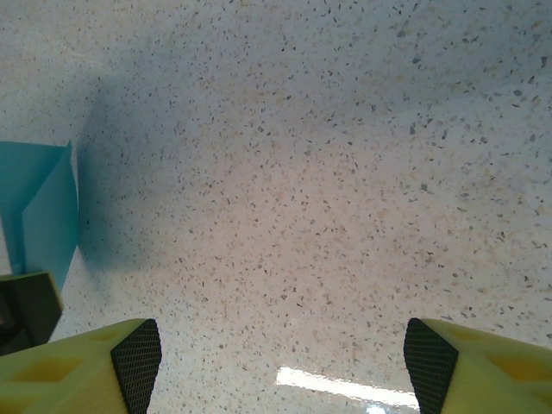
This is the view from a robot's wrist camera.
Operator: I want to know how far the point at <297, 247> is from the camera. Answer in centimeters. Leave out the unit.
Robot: 21.8
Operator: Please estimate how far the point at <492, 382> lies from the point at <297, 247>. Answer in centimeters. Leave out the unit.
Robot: 16.2
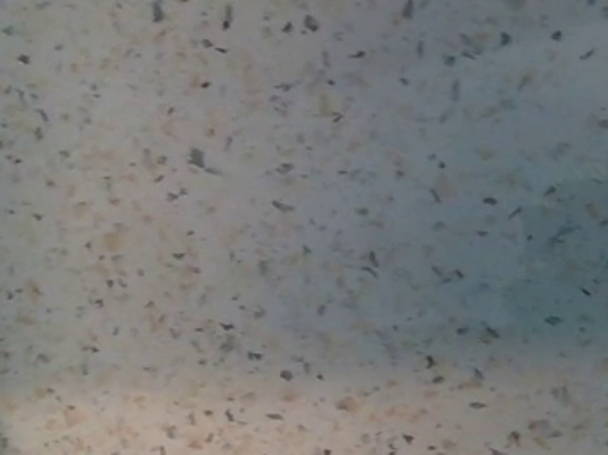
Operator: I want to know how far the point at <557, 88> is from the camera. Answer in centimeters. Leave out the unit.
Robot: 12.0
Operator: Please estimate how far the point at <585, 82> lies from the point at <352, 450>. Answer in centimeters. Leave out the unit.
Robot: 8.1
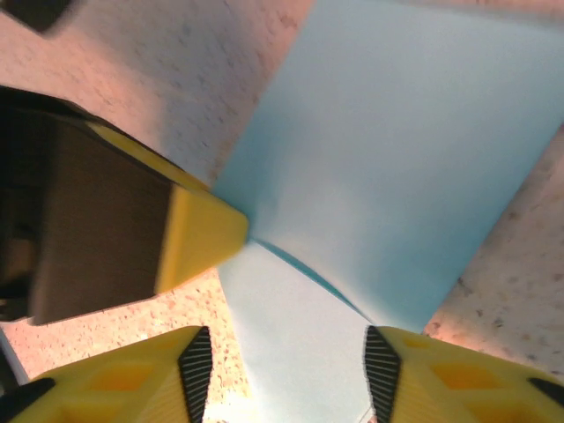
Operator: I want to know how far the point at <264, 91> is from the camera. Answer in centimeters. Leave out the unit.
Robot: 15.3
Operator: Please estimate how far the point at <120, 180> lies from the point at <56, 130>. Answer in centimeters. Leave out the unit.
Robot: 1.9
